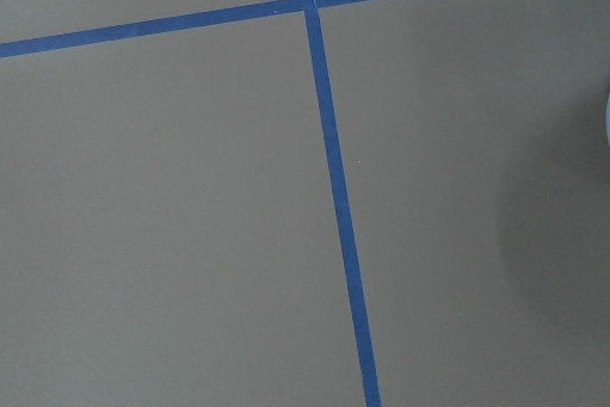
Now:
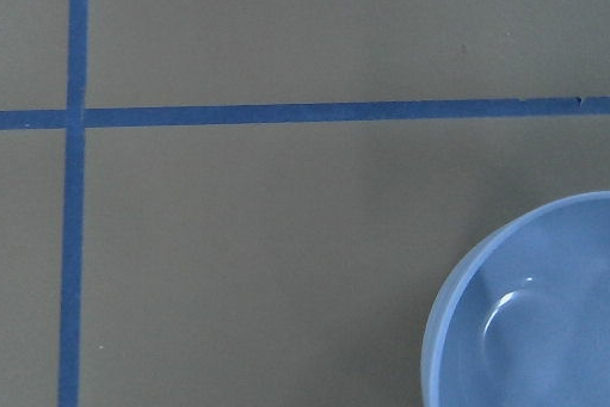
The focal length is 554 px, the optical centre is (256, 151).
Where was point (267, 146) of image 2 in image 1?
[456, 4]
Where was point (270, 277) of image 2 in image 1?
[471, 100]
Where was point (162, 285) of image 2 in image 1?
[393, 115]
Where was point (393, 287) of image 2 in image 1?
[565, 96]
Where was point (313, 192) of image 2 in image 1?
[495, 34]
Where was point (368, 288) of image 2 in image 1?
[546, 99]
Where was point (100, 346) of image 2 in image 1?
[354, 163]
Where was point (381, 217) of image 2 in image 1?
[550, 46]
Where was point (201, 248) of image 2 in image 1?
[417, 86]
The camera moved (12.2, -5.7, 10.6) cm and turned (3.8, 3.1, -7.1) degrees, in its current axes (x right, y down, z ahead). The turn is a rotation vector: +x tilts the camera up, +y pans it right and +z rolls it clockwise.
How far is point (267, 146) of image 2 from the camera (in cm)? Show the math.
In image 1: (456, 4)
Lens distortion: small
Corrected for the turn = (456, 4) rotated by (-3.8, -3.1, 7.1) degrees = (434, 68)
Parallax in x = 434 - 267 = 167 px
Pixels from centre = 434 - 256 = 178 px
Depth = (focal length × move right - pixels from centre × move ahead) / parallax = (554 × 12.2 - 178 × 10.6) / 167 = (6758.8 - 1886.8) / 167 = 4872 / 167 = 29.2 cm
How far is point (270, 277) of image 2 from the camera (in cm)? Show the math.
In image 1: (471, 100)
Lens distortion: small
Corrected for the turn = (471, 100) rotated by (-3.8, -3.1, 7.1) degrees = (439, 162)
Parallax in x = 439 - 270 = 169 px
Pixels from centre = 439 - 256 = 183 px
Depth = (focal length × move right - pixels from centre × move ahead) / parallax = (554 × 12.2 - 183 × 10.6) / 169 = (6758.8 - 1939.8) / 169 = 4819 / 169 = 28.5 cm
